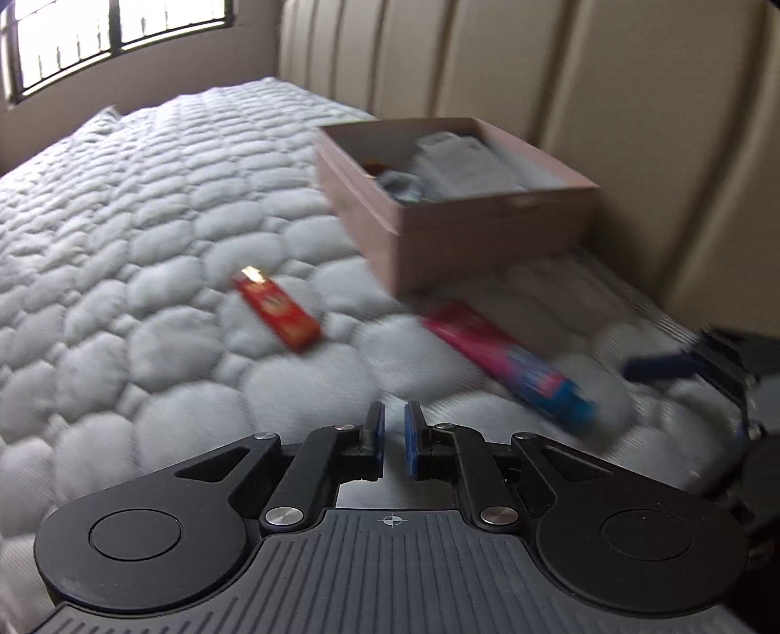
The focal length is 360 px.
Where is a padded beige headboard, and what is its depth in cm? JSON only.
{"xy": [585, 98], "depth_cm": 26.5}
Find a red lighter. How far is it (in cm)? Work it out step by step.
Location: (275, 308)
Edges: (263, 321), (290, 297)
Span in the image = √((290 - 263)² + (321 - 297)²) = 36 px
True span ≈ 2.4 cm
Depth = focal length × true span / span in the image = 360 × 2.4 / 36 = 24.0 cm
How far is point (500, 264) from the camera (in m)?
0.280
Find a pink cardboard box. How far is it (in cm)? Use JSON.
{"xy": [487, 234], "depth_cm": 25.1}
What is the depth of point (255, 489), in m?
0.072
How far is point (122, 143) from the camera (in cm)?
57.0
